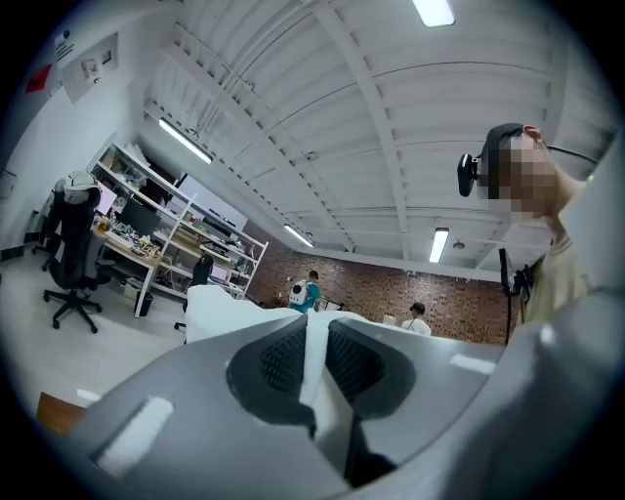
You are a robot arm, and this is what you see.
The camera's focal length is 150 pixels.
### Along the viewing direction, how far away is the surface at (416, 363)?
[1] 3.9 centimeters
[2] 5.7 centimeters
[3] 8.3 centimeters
[2]

